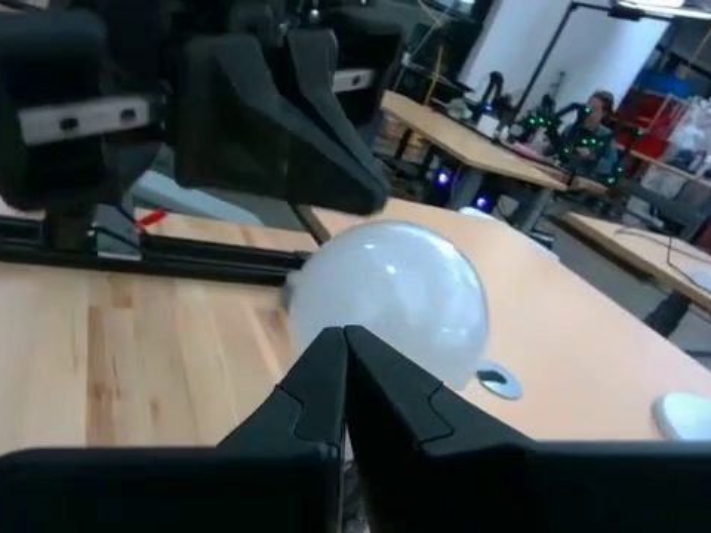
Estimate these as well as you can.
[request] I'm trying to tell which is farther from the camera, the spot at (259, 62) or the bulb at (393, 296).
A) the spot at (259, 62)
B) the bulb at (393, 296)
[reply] A) the spot at (259, 62)
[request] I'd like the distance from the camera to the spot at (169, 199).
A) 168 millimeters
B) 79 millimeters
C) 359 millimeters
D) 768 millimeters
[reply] D) 768 millimeters
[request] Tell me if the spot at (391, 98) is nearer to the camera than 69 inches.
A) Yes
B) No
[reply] B) No
